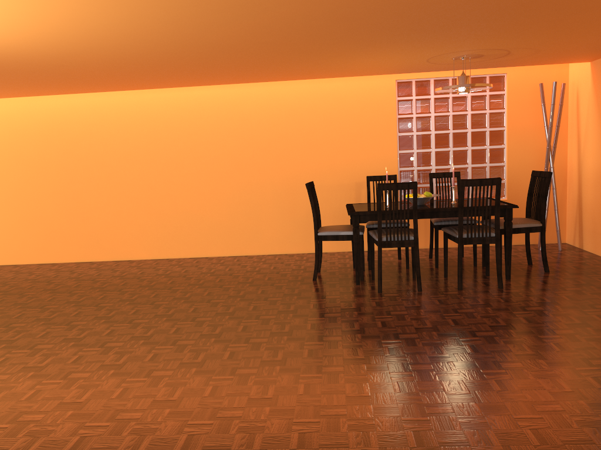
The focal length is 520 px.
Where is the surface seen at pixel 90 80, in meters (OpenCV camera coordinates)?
(-1.70, -1.17, 4.22)

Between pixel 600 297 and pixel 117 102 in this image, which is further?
pixel 117 102

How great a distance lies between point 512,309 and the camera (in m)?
3.26

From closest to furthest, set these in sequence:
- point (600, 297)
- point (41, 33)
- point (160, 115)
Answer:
point (41, 33), point (600, 297), point (160, 115)

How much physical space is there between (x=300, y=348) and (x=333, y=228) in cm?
161

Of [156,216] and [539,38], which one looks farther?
[156,216]

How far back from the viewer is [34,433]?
6.71 feet

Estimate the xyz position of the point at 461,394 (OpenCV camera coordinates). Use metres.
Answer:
(0.67, 0.71, 2.18)

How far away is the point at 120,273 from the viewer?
4917 mm

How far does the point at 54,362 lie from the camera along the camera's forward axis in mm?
2776

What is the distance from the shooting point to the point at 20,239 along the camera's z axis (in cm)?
563

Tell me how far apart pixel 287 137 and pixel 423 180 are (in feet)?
4.77

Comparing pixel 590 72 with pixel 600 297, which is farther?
pixel 590 72

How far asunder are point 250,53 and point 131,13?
115 cm

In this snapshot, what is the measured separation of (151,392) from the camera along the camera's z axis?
2.36 m

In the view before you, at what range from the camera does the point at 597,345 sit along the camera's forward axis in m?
2.62

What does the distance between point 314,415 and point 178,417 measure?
0.55 m

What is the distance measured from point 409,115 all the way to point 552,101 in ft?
4.25

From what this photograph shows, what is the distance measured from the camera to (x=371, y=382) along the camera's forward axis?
7.68 feet

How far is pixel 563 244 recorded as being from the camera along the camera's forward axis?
521 cm

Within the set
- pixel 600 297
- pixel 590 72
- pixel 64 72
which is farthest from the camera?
pixel 590 72

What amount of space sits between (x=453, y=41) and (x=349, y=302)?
1875 mm

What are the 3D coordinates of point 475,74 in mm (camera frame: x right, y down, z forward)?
(1717, -1486, 5117)
